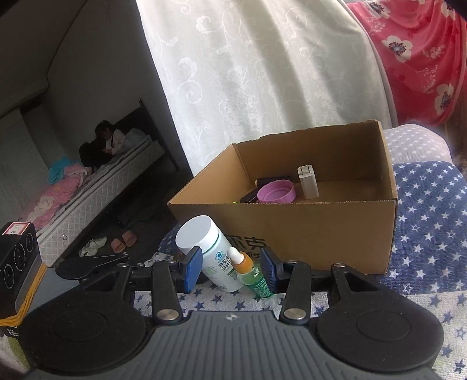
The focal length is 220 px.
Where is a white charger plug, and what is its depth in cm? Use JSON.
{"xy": [306, 181], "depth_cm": 36.2}
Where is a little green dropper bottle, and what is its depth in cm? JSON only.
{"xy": [252, 273], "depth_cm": 22.4}
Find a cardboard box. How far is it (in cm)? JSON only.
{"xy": [321, 231], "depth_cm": 20.7}
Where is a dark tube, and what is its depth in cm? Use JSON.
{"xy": [265, 181], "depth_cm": 46.2}
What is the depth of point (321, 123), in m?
0.999
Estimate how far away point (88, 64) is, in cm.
201.1
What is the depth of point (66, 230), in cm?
142.0
